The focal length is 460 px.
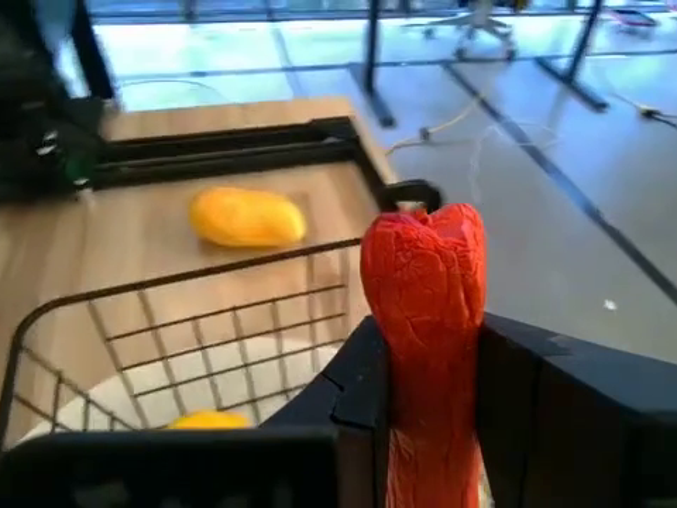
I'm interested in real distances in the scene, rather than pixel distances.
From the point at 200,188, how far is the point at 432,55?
3.034m

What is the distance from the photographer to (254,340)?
0.398 meters

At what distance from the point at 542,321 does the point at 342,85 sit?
73.12 inches

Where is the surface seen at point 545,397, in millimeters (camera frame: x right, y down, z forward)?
(29, 20, 62)

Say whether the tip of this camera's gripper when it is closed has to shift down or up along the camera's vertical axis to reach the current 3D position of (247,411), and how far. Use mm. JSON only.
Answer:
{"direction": "down", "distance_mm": 100}

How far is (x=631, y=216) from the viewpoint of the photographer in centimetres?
195.0

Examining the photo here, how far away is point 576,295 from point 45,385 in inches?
64.83

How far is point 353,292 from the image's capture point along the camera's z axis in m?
0.441

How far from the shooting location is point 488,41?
340.5 cm

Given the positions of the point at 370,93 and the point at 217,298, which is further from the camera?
the point at 370,93

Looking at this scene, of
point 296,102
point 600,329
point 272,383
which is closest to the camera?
point 272,383

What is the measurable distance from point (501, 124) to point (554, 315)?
1.368 meters

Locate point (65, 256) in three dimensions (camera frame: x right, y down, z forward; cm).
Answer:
(-26.3, 0.2, 46.6)

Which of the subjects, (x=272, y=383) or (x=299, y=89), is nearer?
(x=272, y=383)

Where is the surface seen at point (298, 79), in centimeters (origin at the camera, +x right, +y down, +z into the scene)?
(-23.0, -102.6, 273.0)

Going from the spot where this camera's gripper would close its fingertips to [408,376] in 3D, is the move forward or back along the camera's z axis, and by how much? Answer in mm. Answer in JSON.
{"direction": "back", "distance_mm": 20}

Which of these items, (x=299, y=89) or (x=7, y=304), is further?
(x=299, y=89)

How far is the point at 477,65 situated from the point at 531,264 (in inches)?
77.36

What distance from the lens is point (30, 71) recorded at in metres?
0.446

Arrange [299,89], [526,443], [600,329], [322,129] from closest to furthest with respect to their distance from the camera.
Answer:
[526,443]
[322,129]
[600,329]
[299,89]

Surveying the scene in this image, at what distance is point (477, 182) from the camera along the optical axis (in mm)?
2096

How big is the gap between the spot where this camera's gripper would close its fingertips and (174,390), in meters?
0.304

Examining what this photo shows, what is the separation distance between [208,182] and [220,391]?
0.281m

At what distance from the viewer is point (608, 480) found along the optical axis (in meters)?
0.042

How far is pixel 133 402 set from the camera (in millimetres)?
355

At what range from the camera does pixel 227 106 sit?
2.224ft

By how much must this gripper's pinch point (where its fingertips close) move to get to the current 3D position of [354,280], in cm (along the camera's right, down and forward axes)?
(-0.4, 0.7, 34.5)
